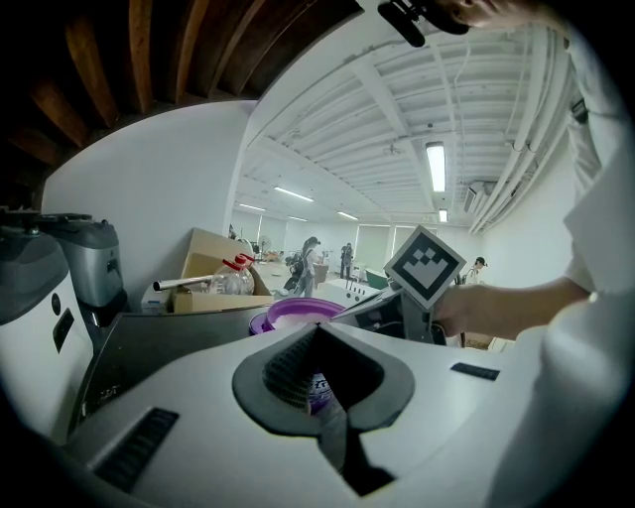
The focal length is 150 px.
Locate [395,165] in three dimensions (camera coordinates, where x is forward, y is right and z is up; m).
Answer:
(2.188, 1.357, 1.477)

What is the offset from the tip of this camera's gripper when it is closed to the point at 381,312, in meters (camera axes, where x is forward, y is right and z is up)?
(0.056, 0.071, -0.020)

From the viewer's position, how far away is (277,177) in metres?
3.36

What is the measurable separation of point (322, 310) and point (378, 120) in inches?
82.80

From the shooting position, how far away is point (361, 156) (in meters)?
2.17

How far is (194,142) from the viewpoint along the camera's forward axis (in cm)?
87.2

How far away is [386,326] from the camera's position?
0.537ft

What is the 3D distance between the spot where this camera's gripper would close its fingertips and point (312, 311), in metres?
0.23

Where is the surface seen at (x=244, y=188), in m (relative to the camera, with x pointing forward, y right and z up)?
(3.993, -2.110, 1.870)

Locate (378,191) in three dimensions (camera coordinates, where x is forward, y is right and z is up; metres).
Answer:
(3.401, 1.538, 1.464)

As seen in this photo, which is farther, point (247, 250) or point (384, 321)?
point (247, 250)

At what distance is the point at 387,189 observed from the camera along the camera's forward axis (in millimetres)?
3135

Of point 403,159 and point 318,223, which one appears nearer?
point 403,159

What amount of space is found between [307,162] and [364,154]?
3.358ft

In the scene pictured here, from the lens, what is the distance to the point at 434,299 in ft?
0.39

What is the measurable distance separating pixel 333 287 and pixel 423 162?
2.86m

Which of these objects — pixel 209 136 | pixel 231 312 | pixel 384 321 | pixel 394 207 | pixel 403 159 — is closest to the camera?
pixel 384 321

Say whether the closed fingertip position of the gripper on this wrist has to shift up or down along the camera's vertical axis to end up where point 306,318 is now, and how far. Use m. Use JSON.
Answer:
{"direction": "down", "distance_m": 0.093}

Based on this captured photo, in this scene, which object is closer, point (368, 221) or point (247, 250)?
point (247, 250)

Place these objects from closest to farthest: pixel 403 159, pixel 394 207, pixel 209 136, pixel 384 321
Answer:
1. pixel 384 321
2. pixel 209 136
3. pixel 403 159
4. pixel 394 207

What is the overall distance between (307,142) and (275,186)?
203.1cm

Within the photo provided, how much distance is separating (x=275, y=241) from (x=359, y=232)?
282.2cm

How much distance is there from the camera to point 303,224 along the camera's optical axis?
16.062 feet

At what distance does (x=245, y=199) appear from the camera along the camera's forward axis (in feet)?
14.44

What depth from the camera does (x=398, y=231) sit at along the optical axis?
168.59 inches

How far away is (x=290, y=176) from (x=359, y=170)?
157.5 centimetres

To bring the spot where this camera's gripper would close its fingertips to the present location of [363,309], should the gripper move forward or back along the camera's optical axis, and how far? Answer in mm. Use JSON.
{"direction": "forward", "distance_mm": 66}
